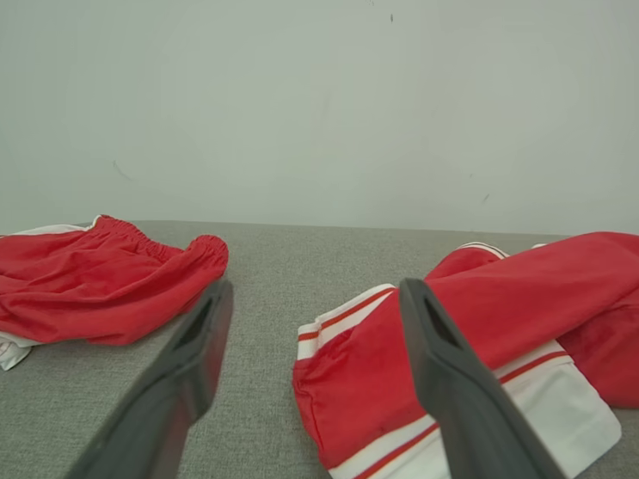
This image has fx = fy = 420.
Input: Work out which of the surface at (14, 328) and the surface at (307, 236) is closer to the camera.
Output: the surface at (14, 328)
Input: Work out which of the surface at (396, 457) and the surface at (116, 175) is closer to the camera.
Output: the surface at (396, 457)
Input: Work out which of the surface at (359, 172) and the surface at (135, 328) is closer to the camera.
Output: the surface at (135, 328)
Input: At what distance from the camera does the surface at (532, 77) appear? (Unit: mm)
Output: about 592 mm
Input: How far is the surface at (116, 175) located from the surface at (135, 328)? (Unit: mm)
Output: about 433 mm
